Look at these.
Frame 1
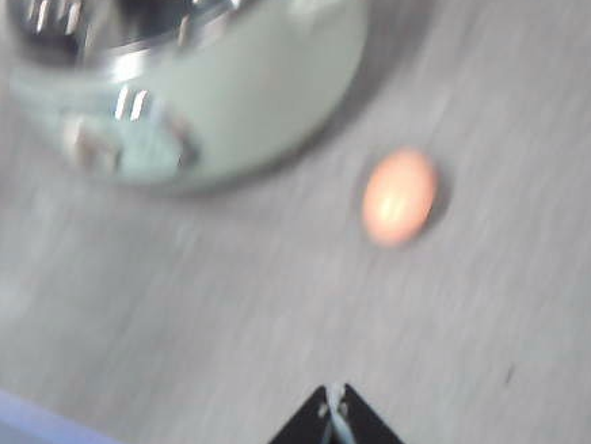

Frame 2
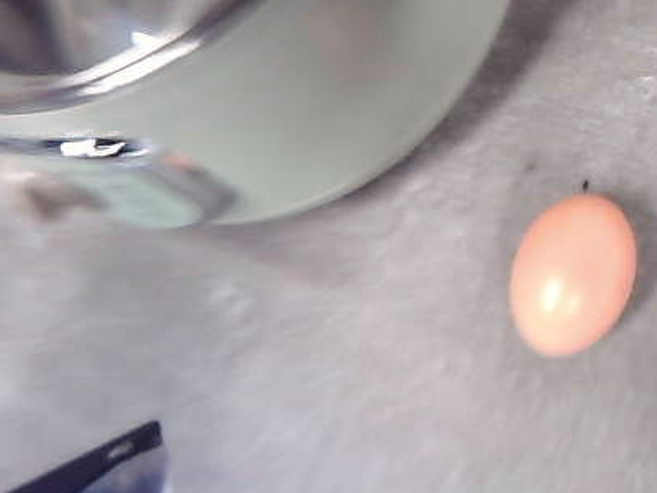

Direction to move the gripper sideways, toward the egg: right.
